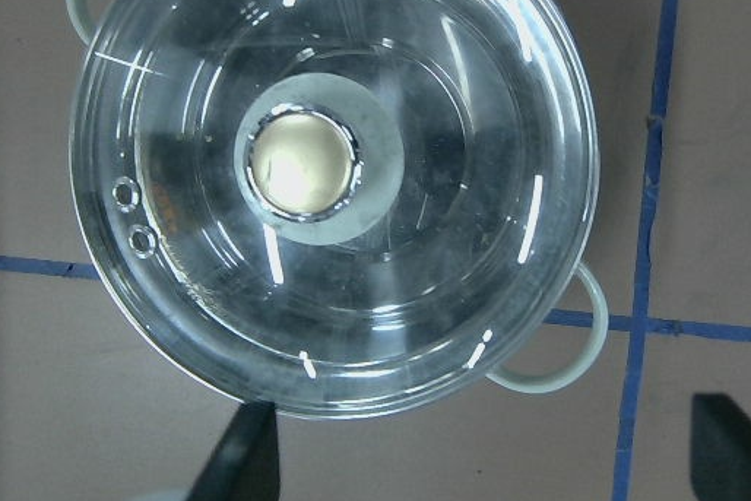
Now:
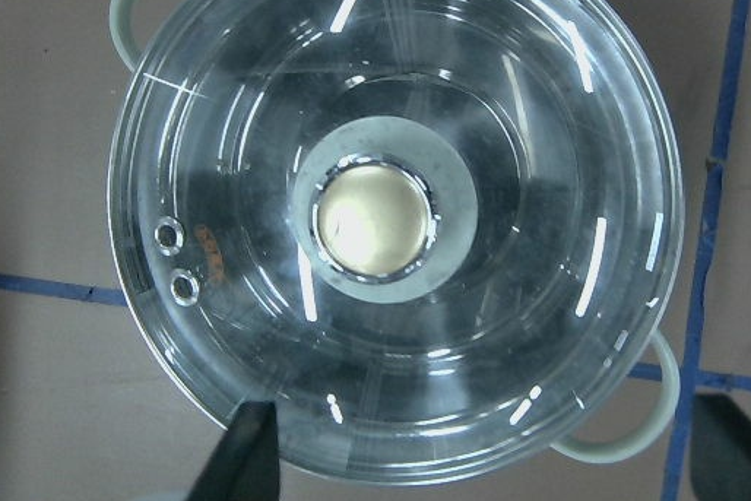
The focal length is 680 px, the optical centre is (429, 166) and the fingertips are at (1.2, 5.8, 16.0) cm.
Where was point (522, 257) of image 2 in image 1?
[470, 213]
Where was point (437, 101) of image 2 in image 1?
[384, 69]
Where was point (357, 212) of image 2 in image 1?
[287, 156]
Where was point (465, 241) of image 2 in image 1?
[394, 185]
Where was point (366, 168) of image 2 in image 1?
[294, 117]
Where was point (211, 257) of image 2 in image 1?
[164, 212]
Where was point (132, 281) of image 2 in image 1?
[95, 239]
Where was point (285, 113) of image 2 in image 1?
[242, 86]
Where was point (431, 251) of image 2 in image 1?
[360, 193]
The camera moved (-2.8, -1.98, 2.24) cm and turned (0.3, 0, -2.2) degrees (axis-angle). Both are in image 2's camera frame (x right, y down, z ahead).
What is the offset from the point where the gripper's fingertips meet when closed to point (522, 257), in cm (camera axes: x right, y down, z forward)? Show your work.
Match in image 1: (470, 213)
Lens distortion: small
Corrected for the turn = (470, 213) rotated by (-0.3, 0, 2.2) degrees = (468, 218)
Shift in x = 468 - 522 = -54 px
Pixels from centre = 468 - 429 = 39 px
Depth = (focal length × move right - pixels from centre × move ahead) / shift = (680 × (-2.8) - 39 × 2.24) / (-54) = (-1904 - 87.36) / (-54) = -1991.36 / (-54) = 36.9 cm
Right of the camera = (x - centre x) × depth / focal length = (522 - 429) × 36.9 / 680 = 5.0 cm
Down from the camera = (y - centre y) × depth / focal length = (257 - 166) × 36.9 / 680 = 4.9 cm
Offset = (right, down, depth) - fingertips = (5.0, 4.9, 36.9) - (1.2, 5.8, 16.0) = (3.8, -0.9, 20.9) cm
If I closed now, would that point be between the fingertips? no
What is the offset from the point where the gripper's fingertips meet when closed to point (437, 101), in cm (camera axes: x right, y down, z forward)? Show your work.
Match in image 1: (384, 69)
Lens distortion: small
Corrected for the turn = (384, 69) rotated by (-0.3, 0, 2.2) degrees = (388, 71)
Shift in x = 388 - 437 = -49 px
Pixels from centre = 388 - 429 = -41 px
Depth = (focal length × move right - pixels from centre × move ahead) / shift = (680 × (-2.8) - (-41) × 2.24) / (-49) = (-1904 - (-91.84)) / (-49) = -1812.16 / (-49) = 37.0 cm
Right of the camera = (x - centre x) × depth / focal length = (437 - 429) × 37.0 / 680 = 0.4 cm
Down from the camera = (y - centre y) × depth / focal length = (101 - 166) × 37.0 / 680 = -3.5 cm
Offset = (right, down, depth) - fingertips = (0.4, -3.5, 37.0) - (1.2, 5.8, 16.0) = (-0.8, -9.3, 21.0) cm
If I closed now, would that point be between the fingertips? no
